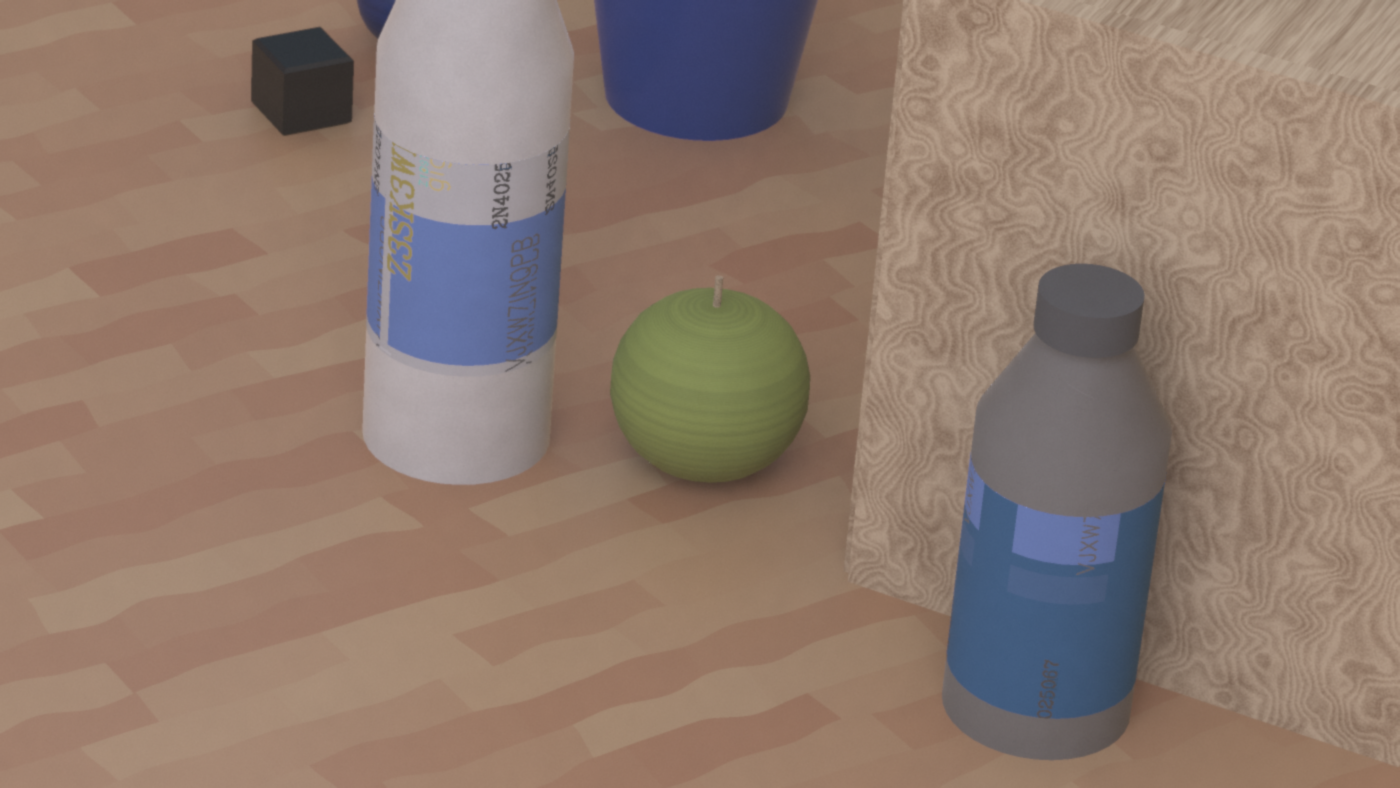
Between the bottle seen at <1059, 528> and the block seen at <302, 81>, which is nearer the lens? bottle
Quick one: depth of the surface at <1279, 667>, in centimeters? 135
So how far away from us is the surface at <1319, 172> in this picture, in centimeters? 127
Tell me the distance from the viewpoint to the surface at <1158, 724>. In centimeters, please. 136
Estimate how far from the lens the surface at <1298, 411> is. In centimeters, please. 131
